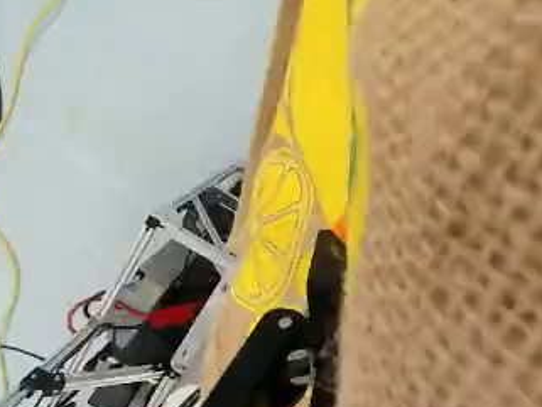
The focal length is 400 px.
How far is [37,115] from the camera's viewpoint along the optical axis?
55.72 inches

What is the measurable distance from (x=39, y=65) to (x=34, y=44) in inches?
2.35

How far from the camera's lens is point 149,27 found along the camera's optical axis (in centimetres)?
124.7

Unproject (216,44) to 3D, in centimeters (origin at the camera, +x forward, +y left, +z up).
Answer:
(121.3, 15.7, 46.6)

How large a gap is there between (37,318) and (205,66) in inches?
40.98

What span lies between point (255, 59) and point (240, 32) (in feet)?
0.286

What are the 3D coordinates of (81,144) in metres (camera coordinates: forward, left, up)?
(1.410, 0.564, 0.191)

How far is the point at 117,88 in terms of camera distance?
1.327 m

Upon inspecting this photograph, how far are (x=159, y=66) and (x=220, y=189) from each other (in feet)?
1.891

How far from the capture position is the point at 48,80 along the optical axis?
1.371 m

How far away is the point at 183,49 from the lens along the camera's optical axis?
1242 mm

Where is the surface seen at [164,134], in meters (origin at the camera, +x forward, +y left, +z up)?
(1.336, 0.314, 0.217)

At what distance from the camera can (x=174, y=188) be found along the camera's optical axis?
1377mm

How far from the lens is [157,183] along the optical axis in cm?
139.1

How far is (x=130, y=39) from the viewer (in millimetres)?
1271

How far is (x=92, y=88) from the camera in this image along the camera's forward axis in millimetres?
1346
